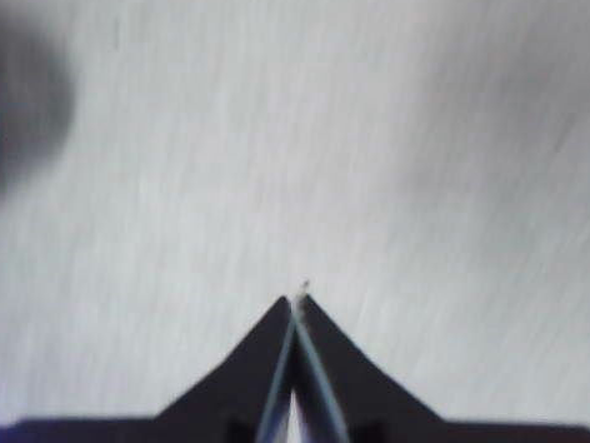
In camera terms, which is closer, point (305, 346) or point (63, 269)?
point (305, 346)

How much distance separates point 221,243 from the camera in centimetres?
30.1

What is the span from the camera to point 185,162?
30.3 cm

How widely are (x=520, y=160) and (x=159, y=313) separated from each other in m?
0.211

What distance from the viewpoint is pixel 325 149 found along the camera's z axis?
1.004ft

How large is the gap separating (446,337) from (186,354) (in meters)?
0.137

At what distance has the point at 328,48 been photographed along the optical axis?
1.014ft

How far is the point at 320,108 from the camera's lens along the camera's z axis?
0.307 metres

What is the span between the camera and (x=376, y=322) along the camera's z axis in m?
0.301

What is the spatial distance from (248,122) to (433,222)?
0.114 meters

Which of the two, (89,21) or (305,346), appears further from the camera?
(89,21)

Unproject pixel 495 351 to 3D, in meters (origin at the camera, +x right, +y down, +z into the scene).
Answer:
(0.106, 0.068, 0.302)

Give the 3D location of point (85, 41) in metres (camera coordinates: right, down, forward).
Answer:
(-0.114, -0.098, 0.305)

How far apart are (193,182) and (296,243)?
0.213 ft

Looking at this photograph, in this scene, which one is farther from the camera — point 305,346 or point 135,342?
point 135,342

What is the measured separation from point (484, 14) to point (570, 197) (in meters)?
0.112

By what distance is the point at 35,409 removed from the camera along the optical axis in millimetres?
294

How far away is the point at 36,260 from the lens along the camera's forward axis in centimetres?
29.8

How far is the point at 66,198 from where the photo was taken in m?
0.300

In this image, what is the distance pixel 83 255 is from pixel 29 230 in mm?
31

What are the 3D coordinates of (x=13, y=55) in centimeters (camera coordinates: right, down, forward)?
(-15.2, -9.0, 30.3)
